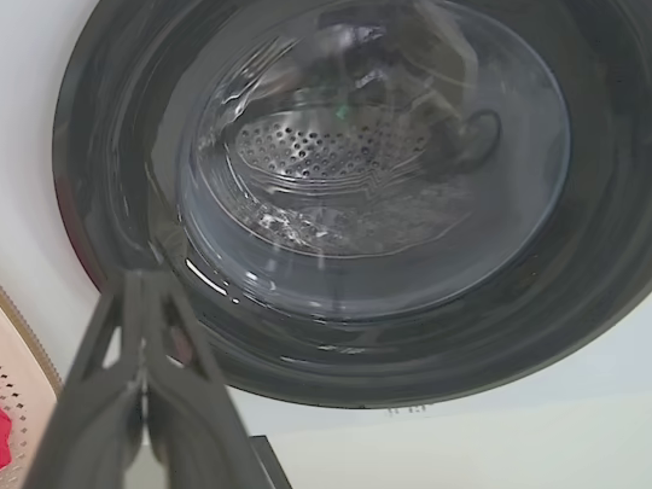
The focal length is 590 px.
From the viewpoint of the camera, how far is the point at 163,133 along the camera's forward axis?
0.497 metres

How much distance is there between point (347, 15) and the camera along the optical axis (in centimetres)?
48.2

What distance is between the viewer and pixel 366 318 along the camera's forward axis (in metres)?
0.638

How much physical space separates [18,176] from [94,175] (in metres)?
0.096

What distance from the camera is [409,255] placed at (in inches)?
24.70

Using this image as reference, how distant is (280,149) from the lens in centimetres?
56.1

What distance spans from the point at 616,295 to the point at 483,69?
22.4 cm

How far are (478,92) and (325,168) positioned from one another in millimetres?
141

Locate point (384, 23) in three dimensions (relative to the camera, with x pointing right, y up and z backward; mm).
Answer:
(43, 171, -487)

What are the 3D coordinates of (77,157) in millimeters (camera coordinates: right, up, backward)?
(-206, 75, -473)

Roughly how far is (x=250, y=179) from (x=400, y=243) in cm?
16.1

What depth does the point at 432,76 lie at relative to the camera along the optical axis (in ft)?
1.703

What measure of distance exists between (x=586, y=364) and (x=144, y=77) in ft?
1.694

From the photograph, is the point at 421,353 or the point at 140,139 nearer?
the point at 140,139

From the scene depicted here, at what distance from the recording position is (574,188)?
542mm

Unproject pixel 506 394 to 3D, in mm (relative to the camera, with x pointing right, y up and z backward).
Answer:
(179, -154, -680)

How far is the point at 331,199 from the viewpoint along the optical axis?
60.0 centimetres

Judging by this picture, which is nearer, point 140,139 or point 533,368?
point 140,139

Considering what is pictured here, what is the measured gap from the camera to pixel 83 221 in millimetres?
505

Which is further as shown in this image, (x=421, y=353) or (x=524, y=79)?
(x=421, y=353)

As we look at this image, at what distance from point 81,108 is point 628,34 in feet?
1.306
